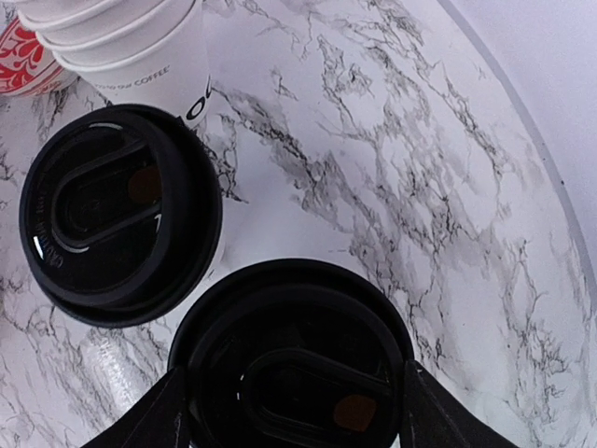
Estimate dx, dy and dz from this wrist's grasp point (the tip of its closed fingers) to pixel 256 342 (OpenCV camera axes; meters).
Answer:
(-0.012, -0.014, 0.004)

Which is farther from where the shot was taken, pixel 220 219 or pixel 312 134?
pixel 312 134

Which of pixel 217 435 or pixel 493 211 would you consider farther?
pixel 493 211

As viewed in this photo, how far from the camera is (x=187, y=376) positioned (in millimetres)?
88

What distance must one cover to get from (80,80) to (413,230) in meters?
0.317

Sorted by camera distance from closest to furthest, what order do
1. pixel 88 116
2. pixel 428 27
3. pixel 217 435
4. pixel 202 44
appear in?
pixel 217 435, pixel 88 116, pixel 202 44, pixel 428 27

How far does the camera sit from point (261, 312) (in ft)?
0.318

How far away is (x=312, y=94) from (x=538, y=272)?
25.2 cm

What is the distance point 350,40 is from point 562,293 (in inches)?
12.19

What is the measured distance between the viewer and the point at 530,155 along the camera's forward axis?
9.71 inches

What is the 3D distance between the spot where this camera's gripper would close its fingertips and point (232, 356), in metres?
0.022

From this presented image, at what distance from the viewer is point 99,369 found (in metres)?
0.196

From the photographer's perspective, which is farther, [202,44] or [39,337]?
[39,337]

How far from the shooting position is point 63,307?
0.100m

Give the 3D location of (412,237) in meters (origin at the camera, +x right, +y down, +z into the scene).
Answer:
(0.090, 0.011, 0.226)

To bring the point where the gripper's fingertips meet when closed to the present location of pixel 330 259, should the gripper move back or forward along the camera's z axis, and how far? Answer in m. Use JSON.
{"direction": "forward", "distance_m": 0.126}

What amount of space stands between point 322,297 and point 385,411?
0.044 m

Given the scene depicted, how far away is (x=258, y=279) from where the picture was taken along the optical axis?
10.3 centimetres

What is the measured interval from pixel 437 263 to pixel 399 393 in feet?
0.523

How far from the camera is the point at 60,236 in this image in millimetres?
94

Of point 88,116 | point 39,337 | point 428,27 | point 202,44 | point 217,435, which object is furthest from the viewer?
point 428,27

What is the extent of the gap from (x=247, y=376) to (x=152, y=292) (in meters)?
0.041

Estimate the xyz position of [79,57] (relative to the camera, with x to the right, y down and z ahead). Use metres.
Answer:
(-0.097, -0.075, 0.112)

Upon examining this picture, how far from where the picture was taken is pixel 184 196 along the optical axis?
0.329 feet

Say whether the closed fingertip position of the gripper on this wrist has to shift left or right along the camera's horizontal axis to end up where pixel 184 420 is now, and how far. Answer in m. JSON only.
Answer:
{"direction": "left", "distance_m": 0.032}

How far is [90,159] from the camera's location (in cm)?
10.0

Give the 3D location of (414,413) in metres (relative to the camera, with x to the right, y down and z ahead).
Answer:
(0.034, 0.052, 0.073)
